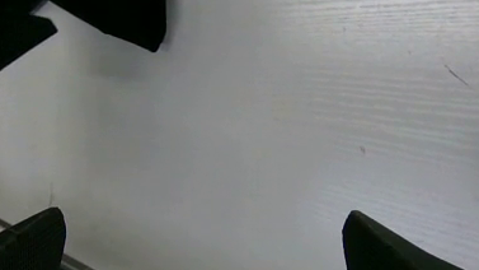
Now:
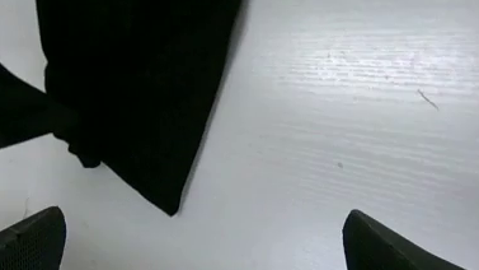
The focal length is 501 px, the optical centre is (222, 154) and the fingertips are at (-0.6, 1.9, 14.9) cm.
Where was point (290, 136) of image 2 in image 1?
[306, 112]
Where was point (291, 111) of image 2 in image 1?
[306, 86]
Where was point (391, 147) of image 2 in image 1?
[416, 128]
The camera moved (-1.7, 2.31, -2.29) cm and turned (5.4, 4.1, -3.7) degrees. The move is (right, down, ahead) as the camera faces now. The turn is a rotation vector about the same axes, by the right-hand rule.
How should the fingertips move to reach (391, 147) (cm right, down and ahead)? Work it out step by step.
In image 1: (416, 128)
Lens distortion: small
Without the rotation = (416, 128) rotated by (-5.4, -4.1, 3.7) degrees = (376, 186)
Disparity in y = 186 - 147 = 39 px
Pixels from centre = 186 - 154 = 32 px
Depth = (focal length * move down - pixels from centre * move ahead) / disparity = (501 * 2.31 - 32 * (-2.29)) / 39 = (1157.31 - (-73.28)) / 39 = 1230.59 / 39 = 31.6 cm
Right of the camera = (x - centre x) * depth / focal length = (391 - 222) * 31.6 / 501 = 10.7 cm
Down from the camera = (y - centre y) * depth / focal length = (147 - 154) * 31.6 / 501 = -0.4 cm
From the fingertips = (right, down, depth) - fingertips = (10.7, -0.4, 31.6) - (-0.6, 1.9, 14.9) = (11.3, -2.3, 16.7) cm
Between the fingers? no
